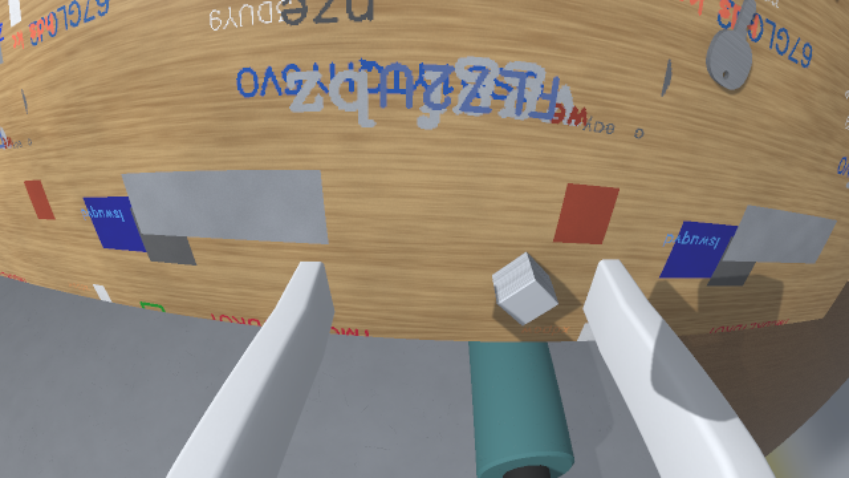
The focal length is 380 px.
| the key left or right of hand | Right. |
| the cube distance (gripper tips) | 63 mm. |
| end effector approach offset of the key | 57 mm. |
